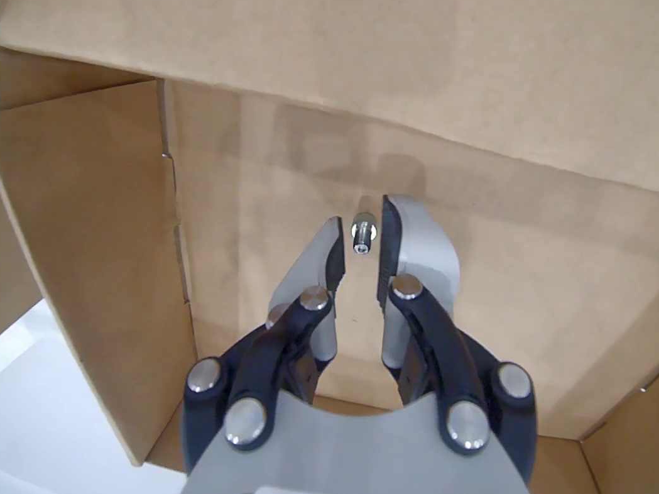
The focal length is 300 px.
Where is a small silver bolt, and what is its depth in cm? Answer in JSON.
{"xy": [362, 237], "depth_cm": 12.8}
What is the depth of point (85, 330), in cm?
9.8
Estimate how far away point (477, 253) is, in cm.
14.7
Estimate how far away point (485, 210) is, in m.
0.14
